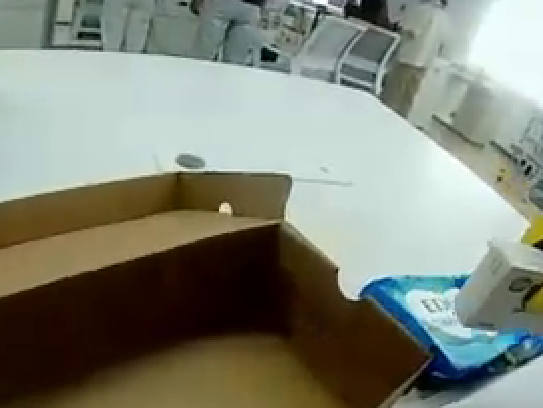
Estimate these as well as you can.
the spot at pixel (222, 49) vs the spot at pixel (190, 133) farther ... the spot at pixel (222, 49)
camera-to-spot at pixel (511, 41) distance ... 3.89 metres
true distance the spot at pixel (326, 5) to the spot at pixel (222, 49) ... 1.45 metres
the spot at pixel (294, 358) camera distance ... 0.32 metres
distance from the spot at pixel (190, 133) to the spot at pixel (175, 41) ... 2.46 metres
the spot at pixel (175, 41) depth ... 2.79 metres
